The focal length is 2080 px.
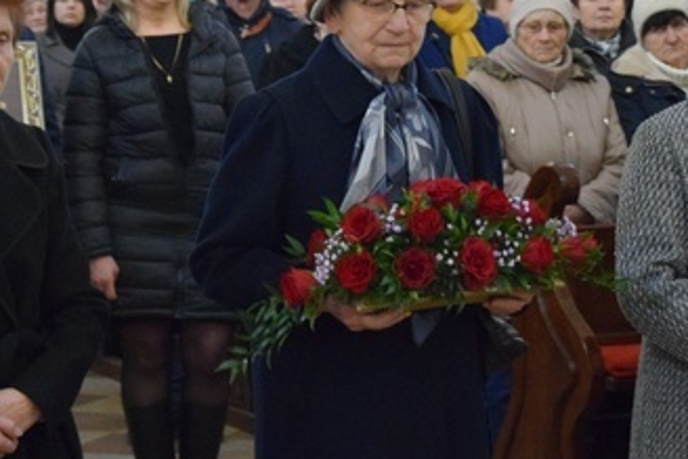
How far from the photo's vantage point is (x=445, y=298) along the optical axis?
10.9 ft

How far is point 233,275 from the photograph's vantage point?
352cm

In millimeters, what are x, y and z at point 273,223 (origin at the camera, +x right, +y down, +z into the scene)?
(-120, -11, 3552)

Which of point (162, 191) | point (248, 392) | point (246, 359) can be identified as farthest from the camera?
point (248, 392)

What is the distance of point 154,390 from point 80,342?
243 cm

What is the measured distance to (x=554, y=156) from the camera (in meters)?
6.39

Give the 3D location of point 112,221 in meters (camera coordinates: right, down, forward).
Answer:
(-0.66, -0.02, 5.91)

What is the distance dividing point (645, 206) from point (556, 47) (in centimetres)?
287

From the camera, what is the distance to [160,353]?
5949 millimetres

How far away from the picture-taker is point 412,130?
11.7ft

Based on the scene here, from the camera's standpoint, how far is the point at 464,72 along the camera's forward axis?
7616mm

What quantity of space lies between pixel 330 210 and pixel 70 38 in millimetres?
6544

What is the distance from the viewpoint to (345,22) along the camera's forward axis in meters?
3.57

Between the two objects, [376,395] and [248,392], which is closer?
[376,395]

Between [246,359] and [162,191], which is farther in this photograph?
[162,191]

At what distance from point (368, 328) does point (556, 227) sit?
1.25 ft

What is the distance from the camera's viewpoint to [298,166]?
11.7ft

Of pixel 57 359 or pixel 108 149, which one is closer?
pixel 57 359

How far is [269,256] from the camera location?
11.5ft

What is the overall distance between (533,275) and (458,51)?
4.69 meters

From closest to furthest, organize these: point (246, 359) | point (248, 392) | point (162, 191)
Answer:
1. point (246, 359)
2. point (162, 191)
3. point (248, 392)

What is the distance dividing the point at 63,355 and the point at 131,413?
2526mm

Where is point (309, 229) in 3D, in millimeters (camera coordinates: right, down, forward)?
(-60, 0, 3566)
